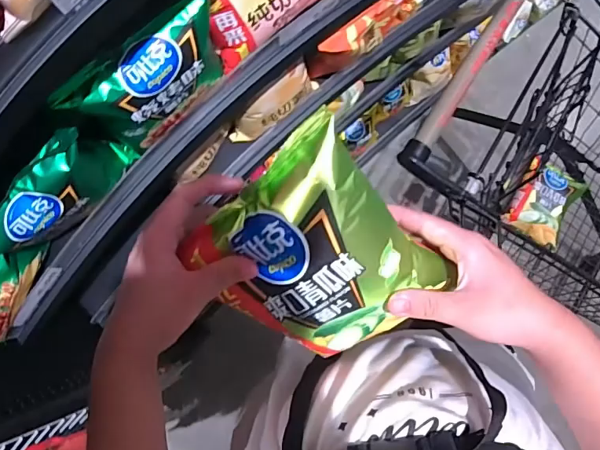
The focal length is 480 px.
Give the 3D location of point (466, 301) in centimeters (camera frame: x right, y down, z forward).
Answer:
(12.0, 5.3, 33.3)

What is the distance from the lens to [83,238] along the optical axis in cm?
52.6

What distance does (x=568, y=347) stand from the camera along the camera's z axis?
0.313 meters

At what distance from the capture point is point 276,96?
0.673 metres

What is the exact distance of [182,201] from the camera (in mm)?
330

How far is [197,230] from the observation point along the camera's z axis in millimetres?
341

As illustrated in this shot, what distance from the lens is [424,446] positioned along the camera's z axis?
0.987 feet

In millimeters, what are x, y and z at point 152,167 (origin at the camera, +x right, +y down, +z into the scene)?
(-166, -71, 530)

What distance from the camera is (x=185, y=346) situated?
1.309 m

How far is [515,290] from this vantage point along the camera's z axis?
333mm

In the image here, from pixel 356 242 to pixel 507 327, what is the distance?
13.0cm

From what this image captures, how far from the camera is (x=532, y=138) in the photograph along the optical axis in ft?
2.588

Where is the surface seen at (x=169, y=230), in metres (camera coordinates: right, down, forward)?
(-0.091, 0.001, 0.331)
